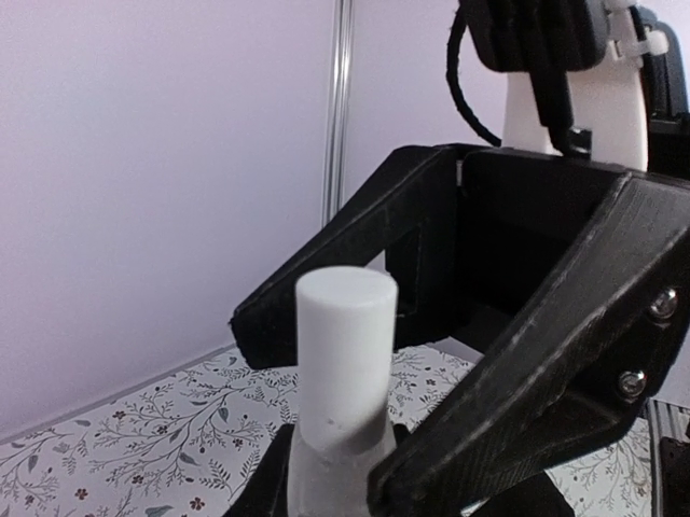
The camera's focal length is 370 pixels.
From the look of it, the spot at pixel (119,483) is 12 in from the camera.
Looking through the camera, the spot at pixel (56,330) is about 15 in away.
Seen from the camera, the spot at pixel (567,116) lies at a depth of 3 in.
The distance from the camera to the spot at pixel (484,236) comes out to 4 in.
